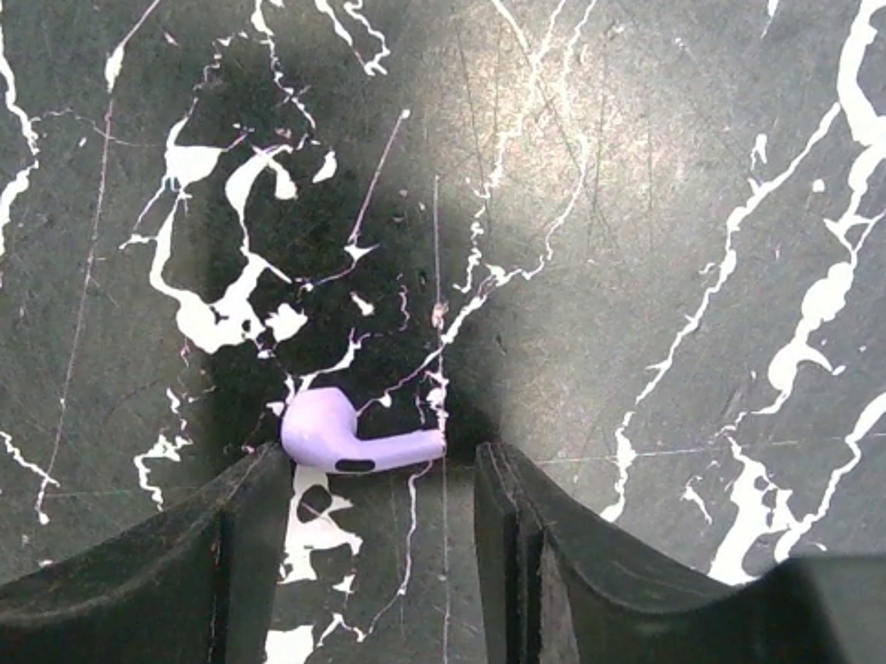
side-to-side offset of the lilac earbud @ 319,423 from fingertips
12 mm left
Give the depth of the lilac earbud @ 319,423 relative to the camera.
142 mm
